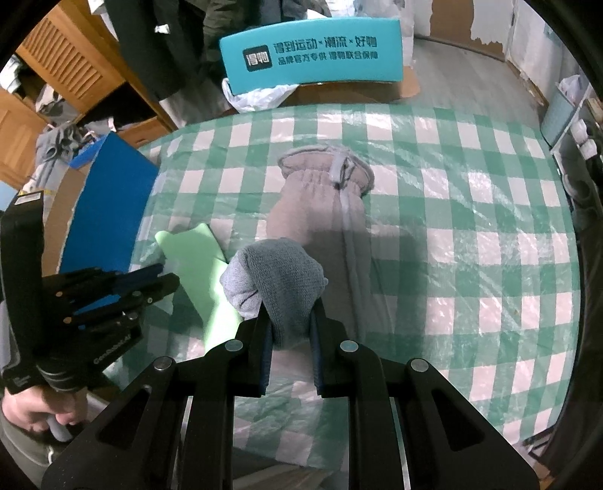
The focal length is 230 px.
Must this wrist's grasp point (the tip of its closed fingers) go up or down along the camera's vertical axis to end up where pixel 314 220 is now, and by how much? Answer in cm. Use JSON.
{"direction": "up", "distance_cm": 5.6}

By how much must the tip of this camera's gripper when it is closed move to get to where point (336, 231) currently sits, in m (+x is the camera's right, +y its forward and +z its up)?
(0.036, 0.061, 0.047)

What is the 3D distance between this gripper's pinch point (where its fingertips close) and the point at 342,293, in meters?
0.070

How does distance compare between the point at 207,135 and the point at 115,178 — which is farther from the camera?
the point at 207,135

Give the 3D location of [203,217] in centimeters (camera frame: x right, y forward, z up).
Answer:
(-10.7, 26.8, 3.2)

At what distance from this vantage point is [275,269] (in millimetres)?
106

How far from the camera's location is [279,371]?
189 mm

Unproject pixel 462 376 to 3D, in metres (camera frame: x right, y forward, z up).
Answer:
(0.160, 0.148, -0.125)

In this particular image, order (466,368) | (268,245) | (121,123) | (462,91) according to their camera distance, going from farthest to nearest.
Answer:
1. (121,123)
2. (462,91)
3. (466,368)
4. (268,245)

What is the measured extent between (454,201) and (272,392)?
0.267 m

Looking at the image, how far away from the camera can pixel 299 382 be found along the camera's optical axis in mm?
184

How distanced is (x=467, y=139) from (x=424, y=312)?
0.214 m

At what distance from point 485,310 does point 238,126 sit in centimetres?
37.2

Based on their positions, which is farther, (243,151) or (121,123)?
(121,123)

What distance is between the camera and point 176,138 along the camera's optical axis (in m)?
0.318

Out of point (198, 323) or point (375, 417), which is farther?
point (198, 323)

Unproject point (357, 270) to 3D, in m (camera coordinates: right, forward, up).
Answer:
(0.054, 0.188, -0.022)

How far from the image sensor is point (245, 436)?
16.1 cm

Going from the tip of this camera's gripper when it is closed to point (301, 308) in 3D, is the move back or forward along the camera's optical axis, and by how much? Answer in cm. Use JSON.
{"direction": "back", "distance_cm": 2.2}

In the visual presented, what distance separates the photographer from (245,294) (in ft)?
0.386

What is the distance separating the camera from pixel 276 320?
10.0cm

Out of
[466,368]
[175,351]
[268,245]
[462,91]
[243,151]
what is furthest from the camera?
[462,91]

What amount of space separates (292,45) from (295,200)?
1.127 feet

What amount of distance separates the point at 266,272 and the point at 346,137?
0.213 meters

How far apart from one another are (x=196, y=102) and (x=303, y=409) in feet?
2.850

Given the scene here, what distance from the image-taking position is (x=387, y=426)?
41mm

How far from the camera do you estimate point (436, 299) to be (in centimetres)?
18.5
